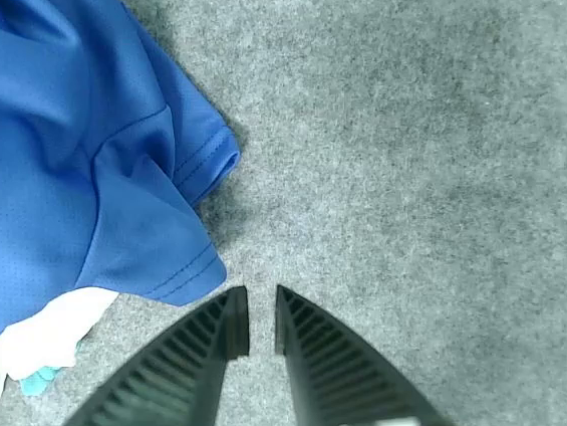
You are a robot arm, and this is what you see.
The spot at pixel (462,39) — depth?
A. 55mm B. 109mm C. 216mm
C.

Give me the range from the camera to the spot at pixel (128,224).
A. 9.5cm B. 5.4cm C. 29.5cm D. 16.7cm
D.

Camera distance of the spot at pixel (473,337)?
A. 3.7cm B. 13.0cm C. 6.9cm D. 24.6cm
D.

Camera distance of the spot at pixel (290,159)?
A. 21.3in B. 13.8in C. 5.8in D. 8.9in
D.

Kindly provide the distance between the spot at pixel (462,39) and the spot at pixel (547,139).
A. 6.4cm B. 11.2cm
A.

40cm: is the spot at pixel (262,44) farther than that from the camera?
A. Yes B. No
B.

